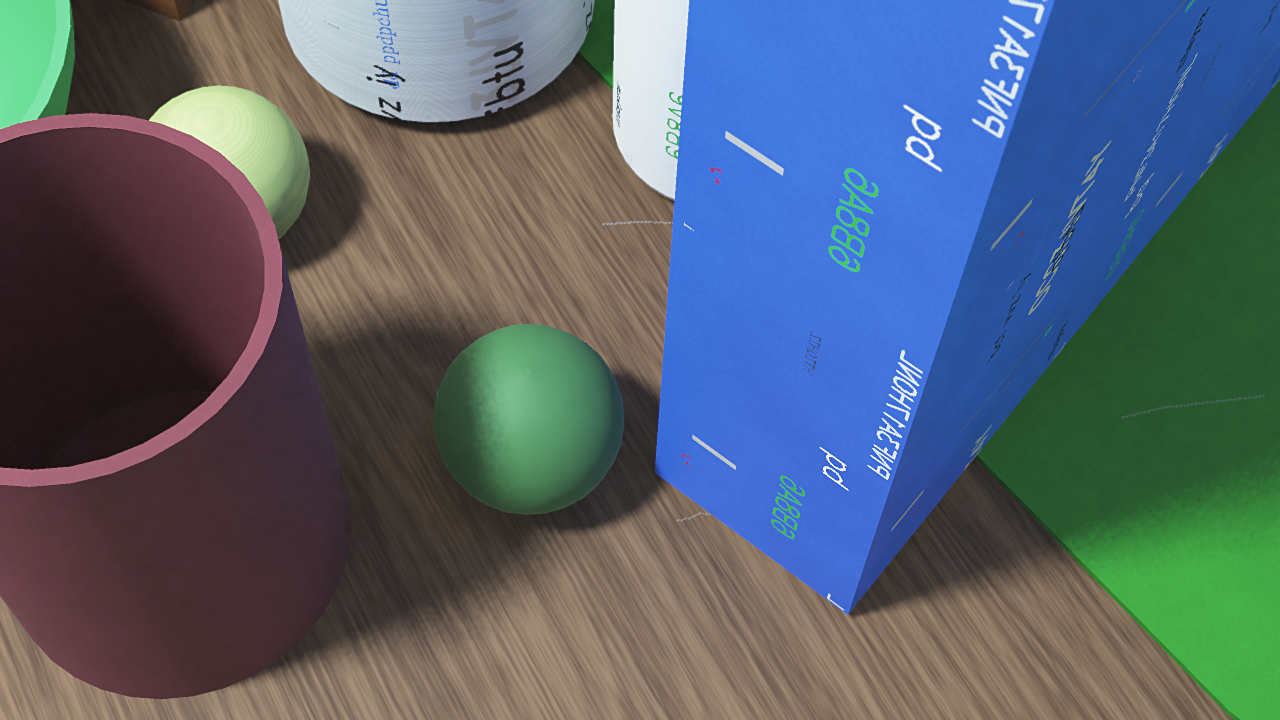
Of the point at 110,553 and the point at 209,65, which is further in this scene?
the point at 209,65

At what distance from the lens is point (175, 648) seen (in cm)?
35.2

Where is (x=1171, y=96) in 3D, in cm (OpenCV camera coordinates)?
(9.8, -4.8, 33.0)

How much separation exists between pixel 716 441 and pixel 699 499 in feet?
0.101

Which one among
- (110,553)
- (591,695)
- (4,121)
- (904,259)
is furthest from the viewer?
(4,121)

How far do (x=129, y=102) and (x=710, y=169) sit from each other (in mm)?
213

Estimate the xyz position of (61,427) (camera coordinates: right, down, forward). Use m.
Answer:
(-0.127, 0.015, 0.394)

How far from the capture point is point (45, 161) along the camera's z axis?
32.7cm

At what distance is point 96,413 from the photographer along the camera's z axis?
1.313ft

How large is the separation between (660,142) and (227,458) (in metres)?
0.149

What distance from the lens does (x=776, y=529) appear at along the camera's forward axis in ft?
1.239

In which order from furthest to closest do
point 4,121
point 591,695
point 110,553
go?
point 4,121 → point 591,695 → point 110,553

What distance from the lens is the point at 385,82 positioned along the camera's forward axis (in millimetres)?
428

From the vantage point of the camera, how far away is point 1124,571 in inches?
15.43

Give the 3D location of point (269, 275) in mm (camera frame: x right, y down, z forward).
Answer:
(-63, -14, 306)

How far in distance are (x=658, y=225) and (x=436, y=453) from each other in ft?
0.263

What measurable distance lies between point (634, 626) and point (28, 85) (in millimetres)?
197

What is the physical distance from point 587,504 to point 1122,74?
0.547 feet

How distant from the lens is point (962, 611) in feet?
1.274

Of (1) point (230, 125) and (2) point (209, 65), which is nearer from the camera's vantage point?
(1) point (230, 125)

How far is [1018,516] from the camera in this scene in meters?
0.400

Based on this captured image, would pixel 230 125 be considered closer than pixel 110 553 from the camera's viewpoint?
No

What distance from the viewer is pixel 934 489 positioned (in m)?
0.380
